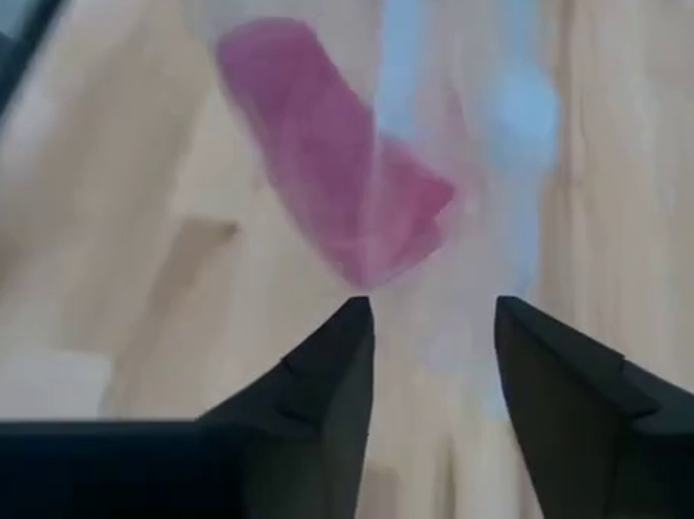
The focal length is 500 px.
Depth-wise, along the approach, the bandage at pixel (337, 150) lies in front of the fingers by 17.8 centimetres.
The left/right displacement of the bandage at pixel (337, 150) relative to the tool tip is 3.8 centimetres to the left.
